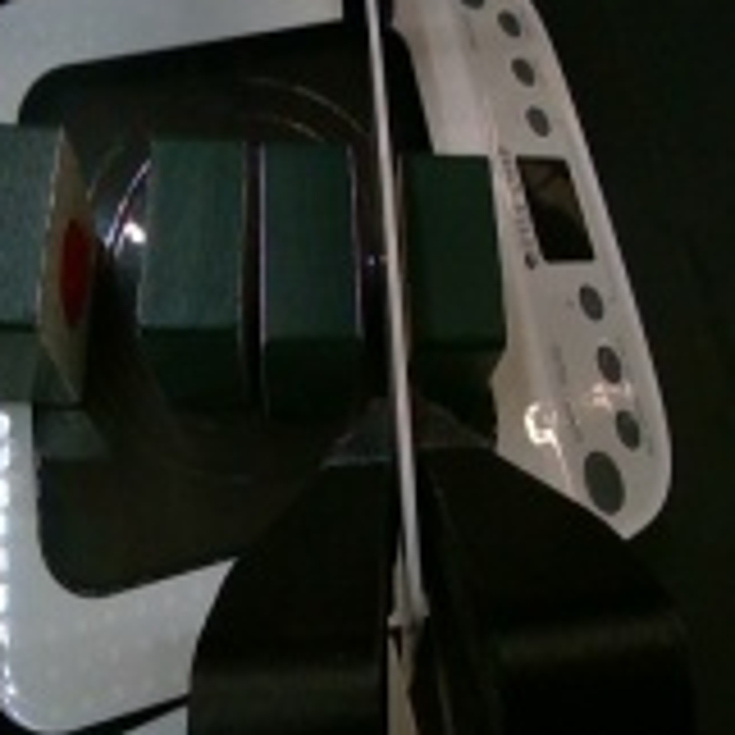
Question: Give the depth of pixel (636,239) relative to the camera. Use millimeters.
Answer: About 245 mm from the camera.

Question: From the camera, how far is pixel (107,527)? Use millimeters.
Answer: 174 mm or so.

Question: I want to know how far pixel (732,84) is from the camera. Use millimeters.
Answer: Close to 265 mm.

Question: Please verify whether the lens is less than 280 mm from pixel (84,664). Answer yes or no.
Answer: yes

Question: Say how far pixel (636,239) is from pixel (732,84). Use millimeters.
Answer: Roughly 69 mm.

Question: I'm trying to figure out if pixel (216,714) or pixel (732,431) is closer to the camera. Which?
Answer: That's pixel (216,714).

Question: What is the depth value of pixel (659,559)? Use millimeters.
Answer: Looks like 217 mm.

